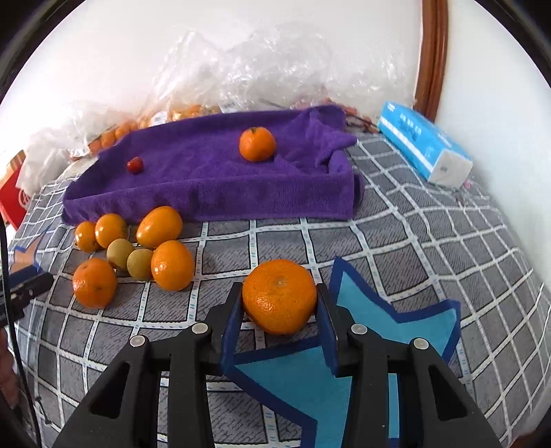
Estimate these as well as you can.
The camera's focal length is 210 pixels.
If the photo were cut vertically halfway between the large round orange at <280, 294> and the small red fruit at <134, 165>, would the small red fruit at <134, 165> be on the right or left piece?
Answer: left
Suppose a depth sensor read the small red fruit at <134, 165> as exactly as far away as the large round orange at <280, 294>, and the reading for the large round orange at <280, 294> was accurate. Was the reading for the small red fruit at <134, 165> too low or too high?
Answer: too low
Lowering the maximum range of a depth filter until one of the large round orange at <280, 294> or the small red fruit at <134, 165> is dropped, which goes first?
Answer: the small red fruit
In a per-half count of items, which half's total, left or right, does the small red fruit at <134, 165> add to?
Answer: left
With a dark bar growing down from the image's top, would the small red fruit at <134, 165> stay uncovered longer than the large round orange at <280, 294>?
Answer: no
